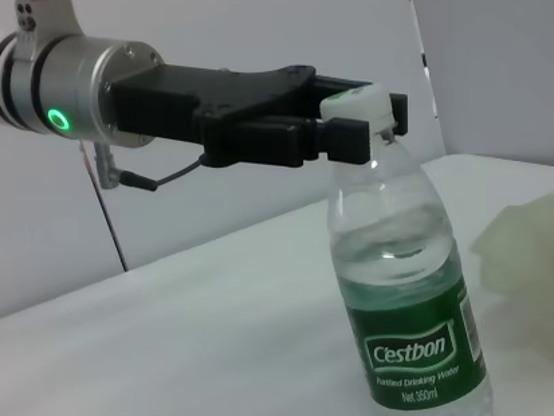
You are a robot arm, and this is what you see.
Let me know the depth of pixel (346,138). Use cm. About 34.5 centimetres.
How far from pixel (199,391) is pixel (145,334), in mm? It comes to 147 millimetres.
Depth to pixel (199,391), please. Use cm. Maybe 54.0 centimetres.
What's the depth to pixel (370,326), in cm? Pixel (370,326) sits about 37.1 centimetres away.
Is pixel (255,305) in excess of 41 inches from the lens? no
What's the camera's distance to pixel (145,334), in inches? It's about 26.6 inches away.
